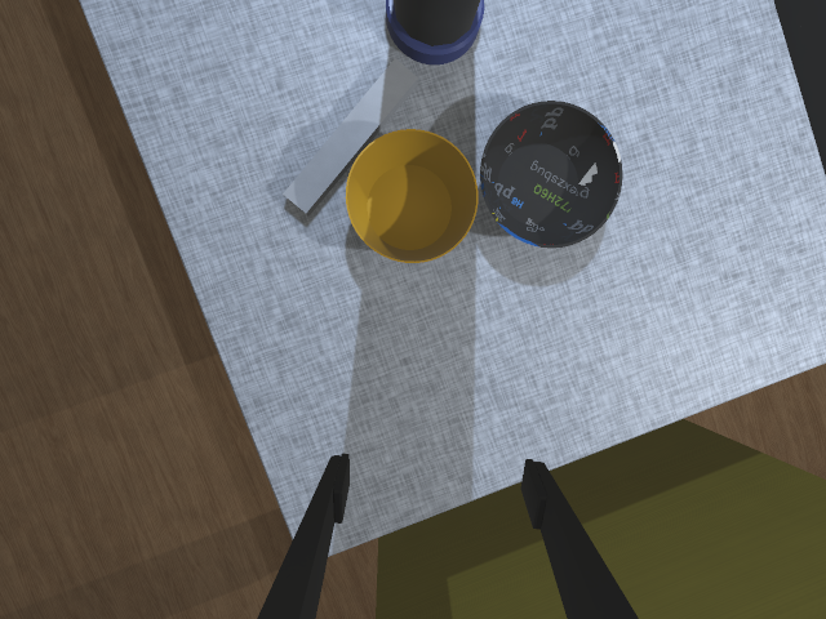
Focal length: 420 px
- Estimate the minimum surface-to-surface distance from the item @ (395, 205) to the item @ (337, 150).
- 21 mm
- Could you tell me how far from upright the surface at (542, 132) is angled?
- 40°
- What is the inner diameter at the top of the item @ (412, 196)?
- 109 mm
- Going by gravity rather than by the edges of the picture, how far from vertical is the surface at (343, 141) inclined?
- 90°
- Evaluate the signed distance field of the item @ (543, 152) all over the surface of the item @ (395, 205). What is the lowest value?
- 7 mm
